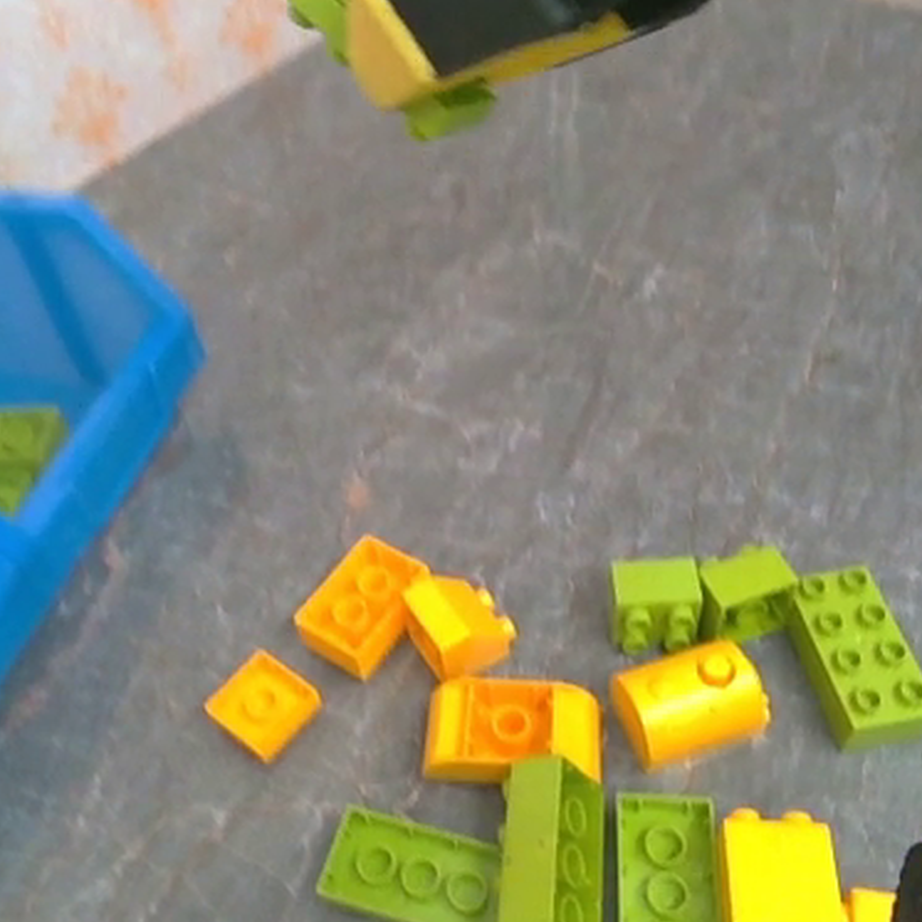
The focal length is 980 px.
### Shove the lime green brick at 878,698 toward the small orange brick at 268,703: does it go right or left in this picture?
left

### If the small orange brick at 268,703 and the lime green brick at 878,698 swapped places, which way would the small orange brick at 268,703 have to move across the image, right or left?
right

